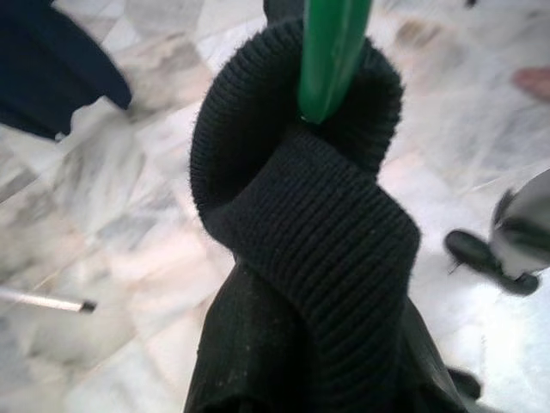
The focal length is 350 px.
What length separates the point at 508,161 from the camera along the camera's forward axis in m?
0.755

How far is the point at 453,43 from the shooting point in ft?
2.846

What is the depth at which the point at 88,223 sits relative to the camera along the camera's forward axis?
928 millimetres

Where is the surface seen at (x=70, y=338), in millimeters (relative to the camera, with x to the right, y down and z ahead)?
(-505, 319, 851)

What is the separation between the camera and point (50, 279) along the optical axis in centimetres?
90.6

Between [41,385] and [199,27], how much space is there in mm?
1056

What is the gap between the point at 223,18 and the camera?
1.018 metres

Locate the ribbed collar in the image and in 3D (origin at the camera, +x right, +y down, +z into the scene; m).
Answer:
(302, 216), at (0.005, 0.001, 0.057)

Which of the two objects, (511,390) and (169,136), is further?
(169,136)

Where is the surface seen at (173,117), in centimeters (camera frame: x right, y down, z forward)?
(-28.2, -26.0, 95.9)

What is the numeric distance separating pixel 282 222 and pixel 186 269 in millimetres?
827

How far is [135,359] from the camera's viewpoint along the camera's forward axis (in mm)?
811

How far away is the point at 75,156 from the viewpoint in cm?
100.0

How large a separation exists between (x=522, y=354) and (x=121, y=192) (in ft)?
3.222

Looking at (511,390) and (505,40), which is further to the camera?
(505,40)

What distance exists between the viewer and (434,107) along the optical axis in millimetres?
835

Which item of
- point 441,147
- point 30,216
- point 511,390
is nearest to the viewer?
point 511,390

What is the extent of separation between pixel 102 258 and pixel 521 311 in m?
0.956
